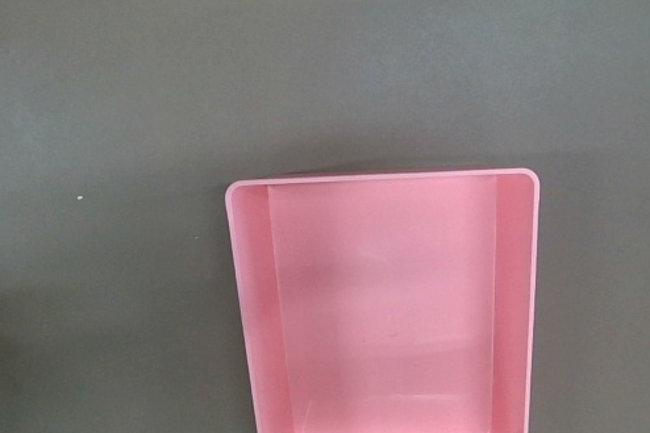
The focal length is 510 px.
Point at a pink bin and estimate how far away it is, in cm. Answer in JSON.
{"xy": [386, 284], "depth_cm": 51.4}
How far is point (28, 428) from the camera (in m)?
0.55
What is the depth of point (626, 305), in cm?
52.7
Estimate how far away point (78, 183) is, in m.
0.48
